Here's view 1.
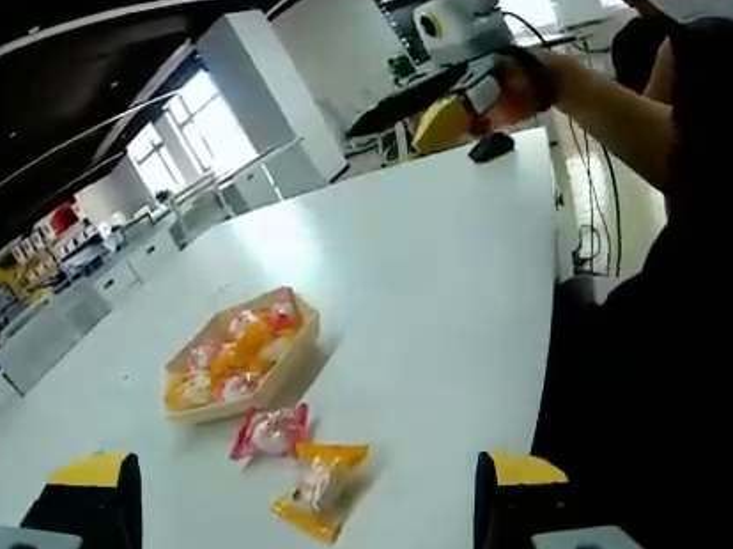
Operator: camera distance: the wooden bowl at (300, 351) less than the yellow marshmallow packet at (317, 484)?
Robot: no
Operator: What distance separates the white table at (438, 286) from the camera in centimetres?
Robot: 38.4cm
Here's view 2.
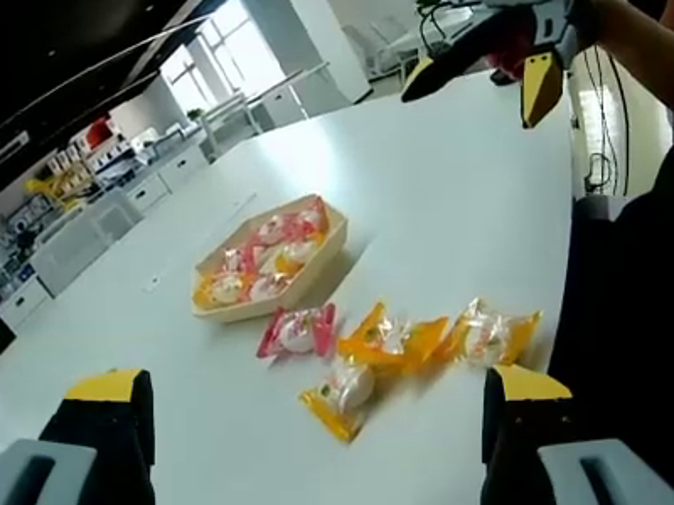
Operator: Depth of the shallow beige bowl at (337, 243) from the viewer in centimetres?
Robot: 37.0cm
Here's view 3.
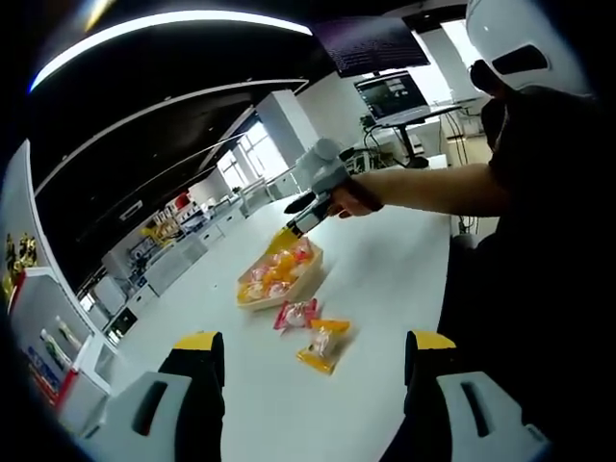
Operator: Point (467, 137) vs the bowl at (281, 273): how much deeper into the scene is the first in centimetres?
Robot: 257.0cm
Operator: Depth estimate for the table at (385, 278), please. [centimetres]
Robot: 28.2cm
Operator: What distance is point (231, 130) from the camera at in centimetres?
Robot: 473.7cm
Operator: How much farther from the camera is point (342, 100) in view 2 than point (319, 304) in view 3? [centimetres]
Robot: 365.2cm
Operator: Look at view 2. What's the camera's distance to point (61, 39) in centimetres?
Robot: 258.8cm
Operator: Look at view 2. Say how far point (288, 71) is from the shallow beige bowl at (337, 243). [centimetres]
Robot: 445.2cm
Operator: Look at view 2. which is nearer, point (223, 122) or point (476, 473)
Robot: point (476, 473)
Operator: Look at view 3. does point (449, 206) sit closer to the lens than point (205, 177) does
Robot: yes
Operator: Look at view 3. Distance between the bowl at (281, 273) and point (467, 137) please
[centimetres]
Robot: 462.4cm
